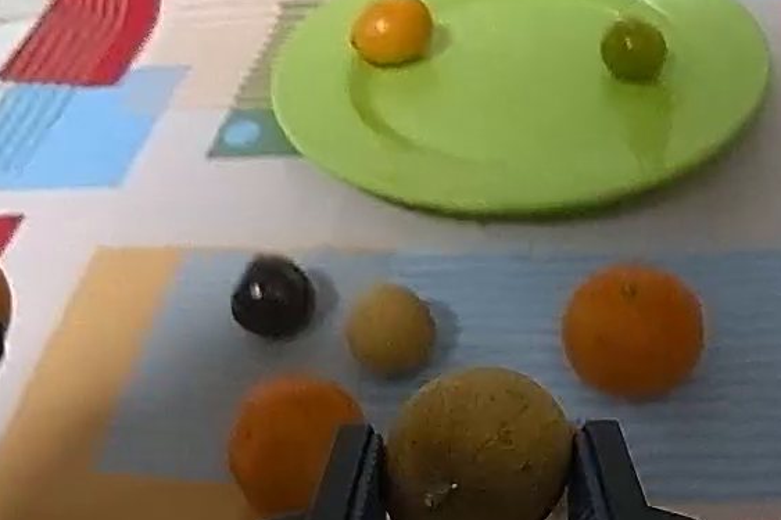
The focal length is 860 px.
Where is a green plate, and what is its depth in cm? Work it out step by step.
Position in the image: (513, 118)
Edges: (272, 83), (767, 71)
Apparent size = √((767 - 272)² + (83 - 71)²) = 495 px
Physical size ≈ 21.6 cm
Distance = focal length × physical size / apparent size = 860 × 21.6 / 495 = 37.5 cm
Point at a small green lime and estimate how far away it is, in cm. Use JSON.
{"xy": [629, 49], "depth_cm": 35.8}
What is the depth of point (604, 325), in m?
0.240
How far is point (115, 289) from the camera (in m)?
0.309
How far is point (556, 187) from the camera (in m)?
0.305
